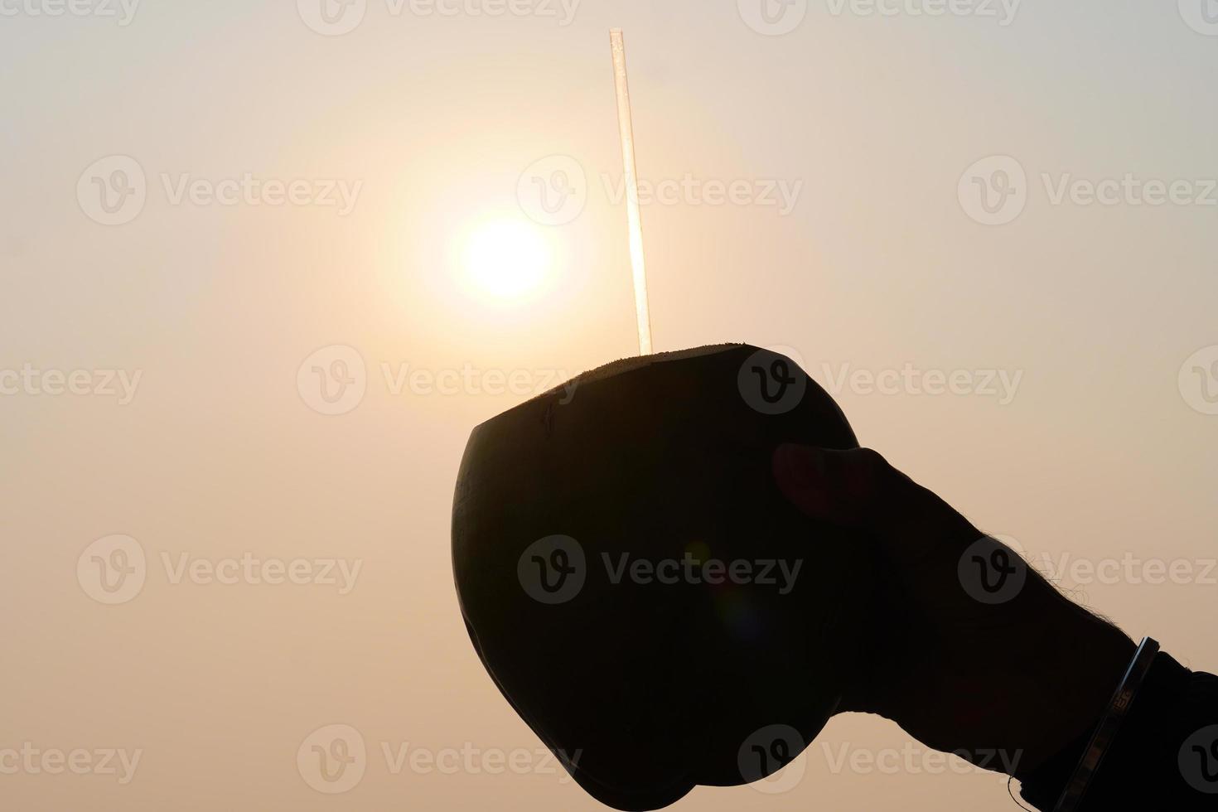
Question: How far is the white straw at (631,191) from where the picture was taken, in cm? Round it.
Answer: 49 cm

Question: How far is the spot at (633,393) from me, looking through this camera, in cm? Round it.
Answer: 34 cm

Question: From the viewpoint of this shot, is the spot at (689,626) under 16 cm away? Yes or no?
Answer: no

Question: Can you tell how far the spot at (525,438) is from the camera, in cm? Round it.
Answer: 34 cm

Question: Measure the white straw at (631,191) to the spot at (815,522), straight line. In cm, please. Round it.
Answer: 20 cm

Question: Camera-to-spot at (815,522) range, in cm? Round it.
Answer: 33 cm

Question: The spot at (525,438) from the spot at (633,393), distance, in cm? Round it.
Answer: 3 cm

